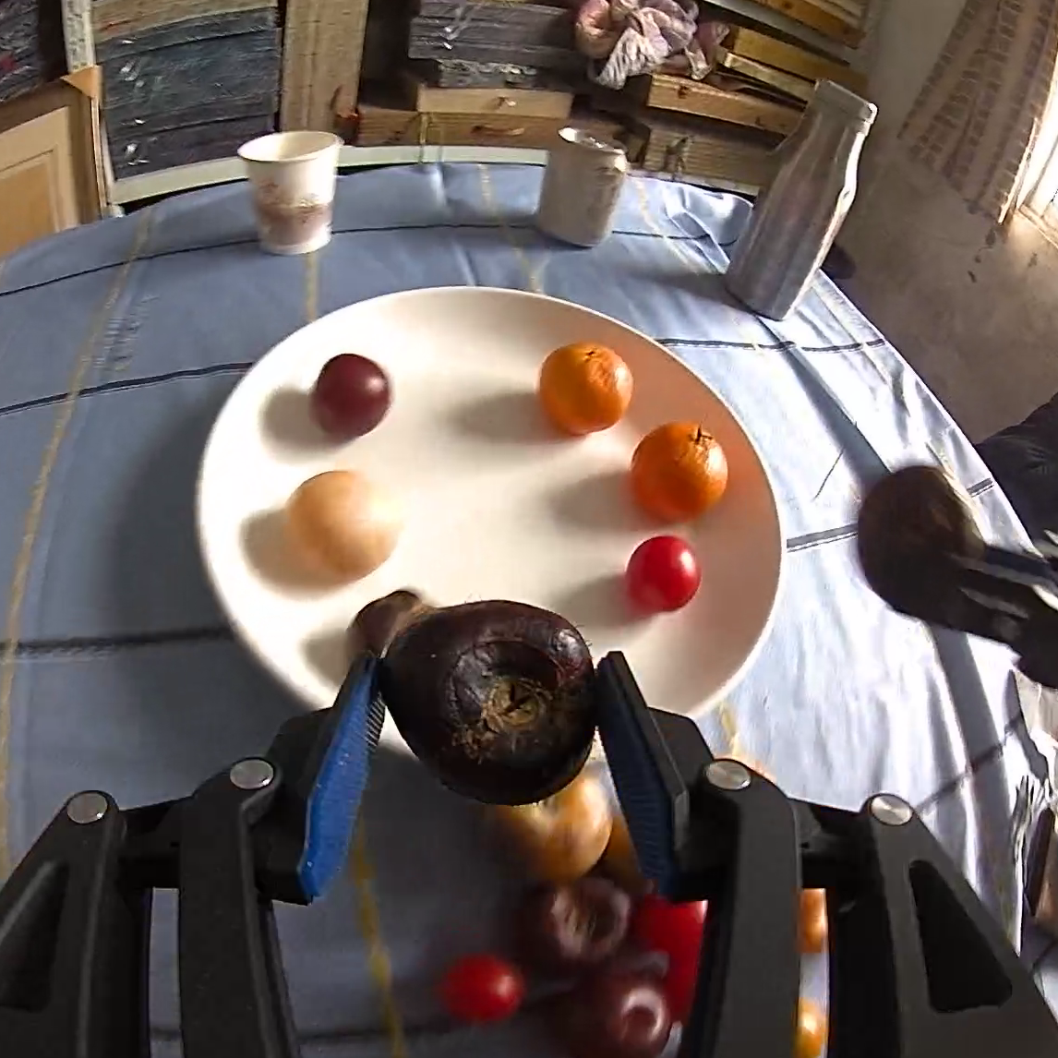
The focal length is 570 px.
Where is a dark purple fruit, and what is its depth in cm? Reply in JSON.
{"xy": [496, 700], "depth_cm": 10.6}
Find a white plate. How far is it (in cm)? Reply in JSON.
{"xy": [486, 325], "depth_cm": 30.6}
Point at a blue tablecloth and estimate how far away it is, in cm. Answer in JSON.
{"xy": [33, 492], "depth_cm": 23.0}
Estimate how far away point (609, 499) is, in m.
0.265
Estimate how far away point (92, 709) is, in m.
0.181
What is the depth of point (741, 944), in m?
0.044
